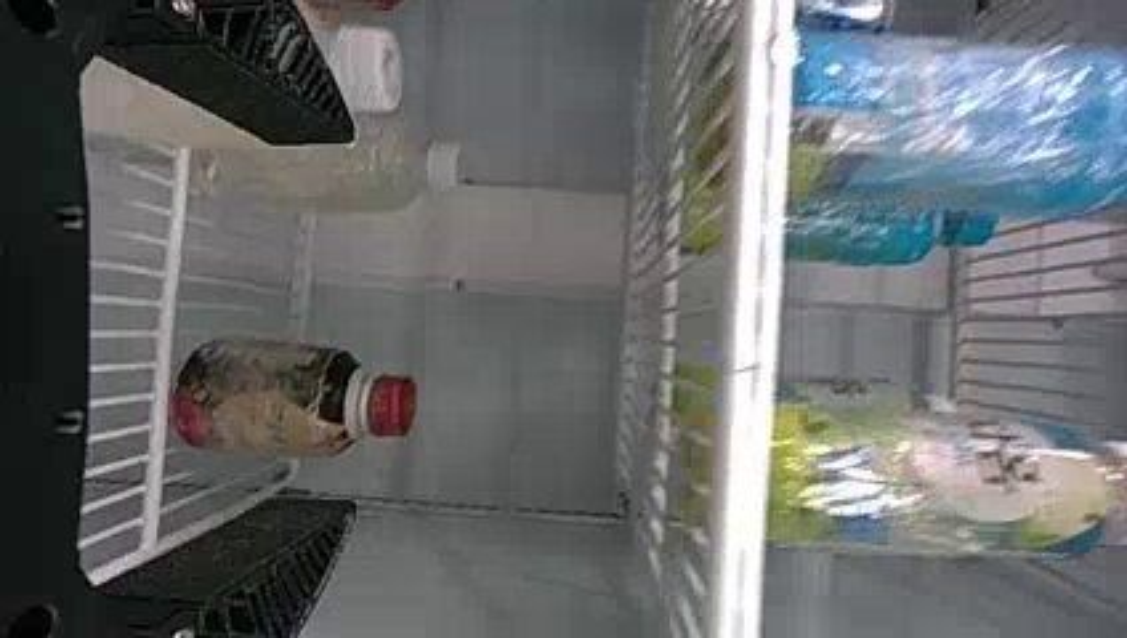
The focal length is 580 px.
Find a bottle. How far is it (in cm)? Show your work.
Pixel: (272, 397)
Opposite edges: (174, 398), (413, 398)
Size in the image = 413 - 174 = 239 px
Actual size ~ 13.1 cm
Depth = focal length * actual size / size in the image = 580 * 13.1 / 239 = 31.8 cm
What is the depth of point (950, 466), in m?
0.210
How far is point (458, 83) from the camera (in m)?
0.512
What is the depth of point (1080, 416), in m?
0.460
